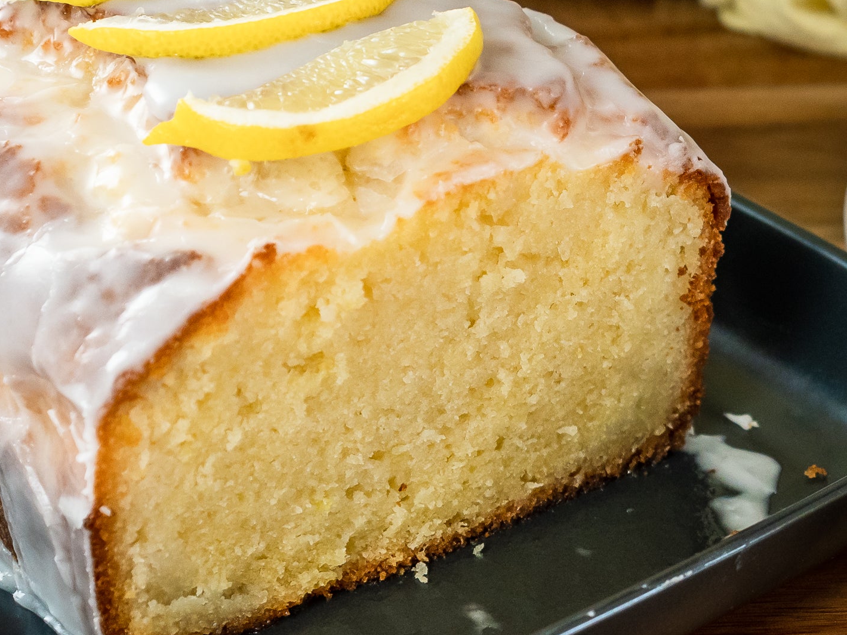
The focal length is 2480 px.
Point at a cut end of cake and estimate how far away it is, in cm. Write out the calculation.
Position in the image: (403, 399)
Edges: (98, 563), (721, 220)
Size in pixels = √((721 - 98)² + (563 - 220)²) = 711 px
Actual size ≈ 11.1 cm
Distance from the camera = focal length · actual size / size in pixels = 2480 · 11.1 / 711 = 38.7 cm
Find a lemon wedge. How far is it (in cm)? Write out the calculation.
Position in the image: (335, 94)
Edges: (145, 142), (483, 43)
Size in pixels = √((483 - 145)² + (142 - 43)²) = 352 px
Actual size ≈ 5.3 cm
Distance from the camera = focal length · actual size / size in pixels = 2480 · 5.3 / 352 = 37.3 cm
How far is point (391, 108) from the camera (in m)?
0.367
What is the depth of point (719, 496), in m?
0.410
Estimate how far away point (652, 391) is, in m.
0.414
